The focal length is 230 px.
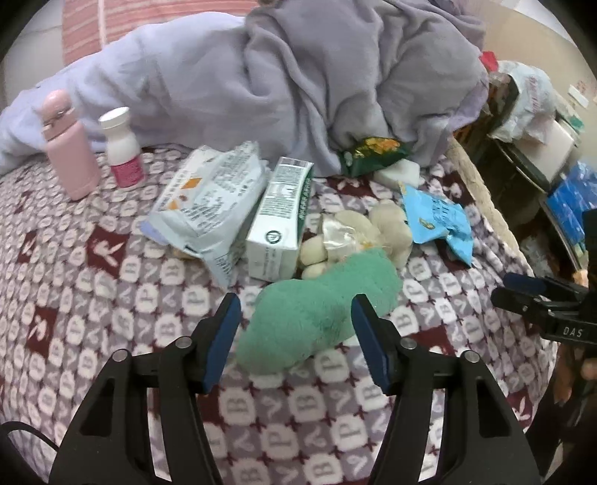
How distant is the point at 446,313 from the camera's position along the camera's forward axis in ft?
0.587

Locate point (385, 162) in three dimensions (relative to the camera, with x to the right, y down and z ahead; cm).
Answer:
(10.7, -9.6, 24.4)

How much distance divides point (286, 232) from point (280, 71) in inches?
6.85

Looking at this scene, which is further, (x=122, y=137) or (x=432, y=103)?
(x=432, y=103)

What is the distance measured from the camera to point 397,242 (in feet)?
0.594

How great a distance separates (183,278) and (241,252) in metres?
0.060

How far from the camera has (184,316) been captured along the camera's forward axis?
0.162 m

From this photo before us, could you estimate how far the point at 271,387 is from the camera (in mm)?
141

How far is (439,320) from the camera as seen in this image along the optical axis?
6.88 inches

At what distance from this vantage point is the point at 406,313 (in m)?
0.182

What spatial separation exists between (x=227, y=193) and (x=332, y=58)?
17.1cm

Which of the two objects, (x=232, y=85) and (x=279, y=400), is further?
(x=232, y=85)

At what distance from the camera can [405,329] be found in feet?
0.565

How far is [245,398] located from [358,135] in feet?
0.955

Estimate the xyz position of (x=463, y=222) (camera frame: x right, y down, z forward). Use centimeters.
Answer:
(19.8, -2.5, 21.8)

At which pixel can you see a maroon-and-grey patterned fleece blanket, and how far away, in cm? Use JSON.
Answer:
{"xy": [112, 284], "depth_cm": 16.3}

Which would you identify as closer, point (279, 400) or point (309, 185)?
point (279, 400)

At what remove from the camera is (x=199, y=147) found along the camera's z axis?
0.257 metres
